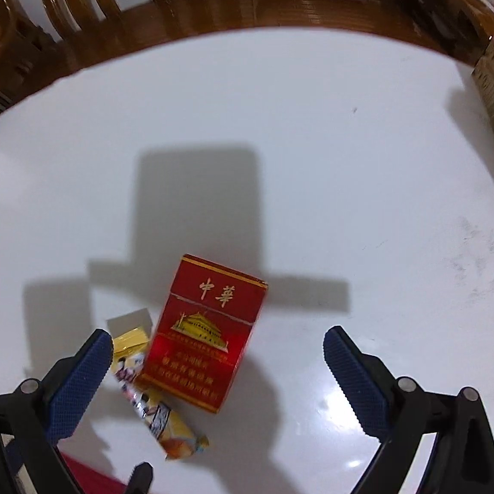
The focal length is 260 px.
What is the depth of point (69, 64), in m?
0.656
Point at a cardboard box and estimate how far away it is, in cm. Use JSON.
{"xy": [212, 308], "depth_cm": 15.5}
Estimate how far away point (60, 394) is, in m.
0.062
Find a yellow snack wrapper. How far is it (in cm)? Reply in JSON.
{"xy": [164, 422], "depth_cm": 14.6}
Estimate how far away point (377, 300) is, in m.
0.153
